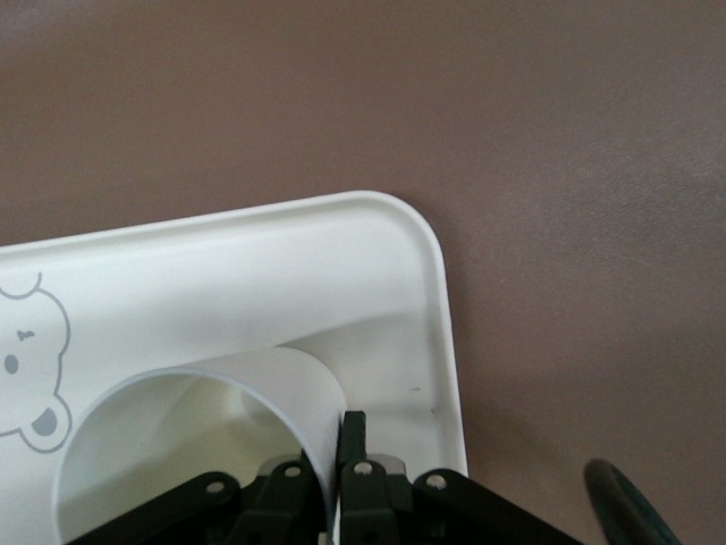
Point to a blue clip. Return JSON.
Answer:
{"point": null}
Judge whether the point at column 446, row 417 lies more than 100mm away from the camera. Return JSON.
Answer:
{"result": true}
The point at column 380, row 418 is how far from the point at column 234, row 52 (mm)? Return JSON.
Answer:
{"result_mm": 176}
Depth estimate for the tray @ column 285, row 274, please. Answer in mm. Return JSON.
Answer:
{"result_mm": 192}
